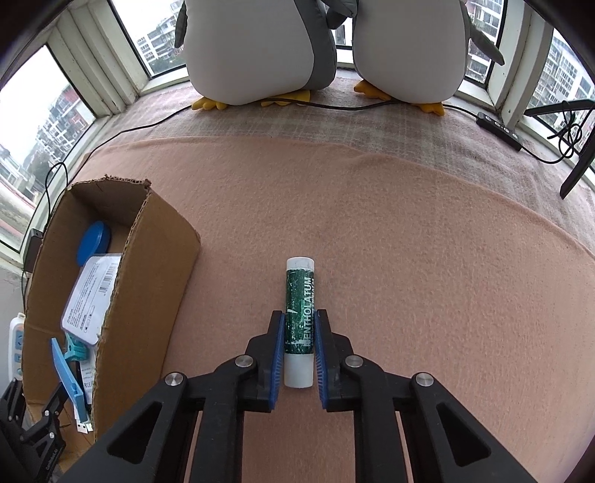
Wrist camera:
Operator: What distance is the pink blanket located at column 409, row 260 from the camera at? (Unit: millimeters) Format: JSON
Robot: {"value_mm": 134}
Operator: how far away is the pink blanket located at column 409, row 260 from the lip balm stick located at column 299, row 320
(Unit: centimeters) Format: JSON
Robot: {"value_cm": 7.9}
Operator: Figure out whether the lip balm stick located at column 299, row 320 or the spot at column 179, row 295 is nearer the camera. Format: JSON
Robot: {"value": "lip balm stick located at column 299, row 320"}
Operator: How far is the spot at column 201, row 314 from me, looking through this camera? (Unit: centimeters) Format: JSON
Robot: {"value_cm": 13.8}
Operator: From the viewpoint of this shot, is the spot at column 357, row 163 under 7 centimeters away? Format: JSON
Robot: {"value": false}
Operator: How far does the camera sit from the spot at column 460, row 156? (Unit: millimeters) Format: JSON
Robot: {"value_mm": 162}
